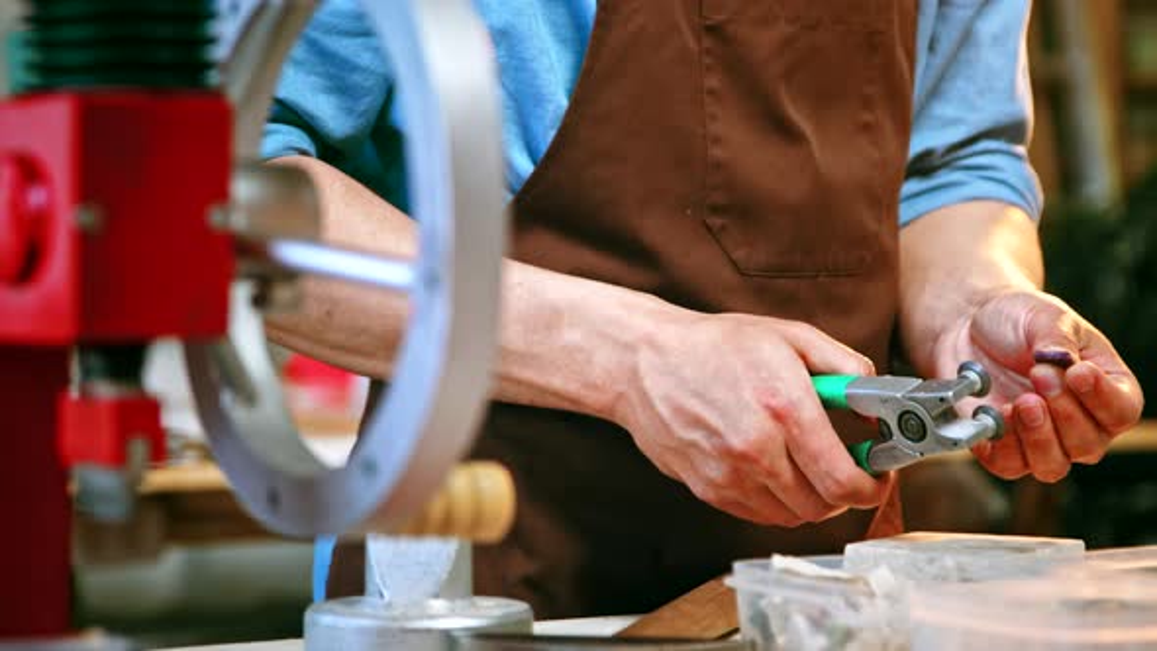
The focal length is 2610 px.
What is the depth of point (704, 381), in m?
1.428
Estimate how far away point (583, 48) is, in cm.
158.3
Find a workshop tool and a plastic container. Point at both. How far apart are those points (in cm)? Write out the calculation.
Workshop tool: pixel (912, 414), depth: about 138.6 cm
Plastic container: pixel (961, 555), depth: about 133.7 cm
Difference in the image plane: about 7.3 cm
Depth difference = 138.6 - 133.7 = 4.9 cm
Straight-line distance = sqrt(difference in the image plane^2 + depth difference^2) = sqrt(7.3^2 + 4.9^2) = 8.8 cm
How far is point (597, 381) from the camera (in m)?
1.471
